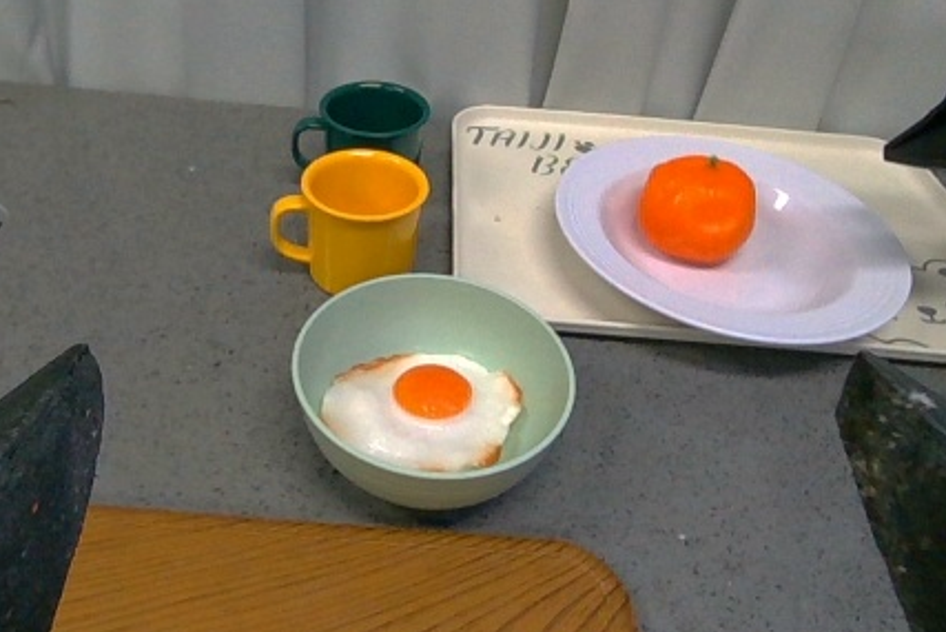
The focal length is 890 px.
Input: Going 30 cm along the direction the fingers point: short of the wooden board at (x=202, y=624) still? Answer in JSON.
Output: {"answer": false}
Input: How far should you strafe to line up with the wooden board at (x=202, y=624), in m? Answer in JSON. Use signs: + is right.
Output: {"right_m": -0.08}
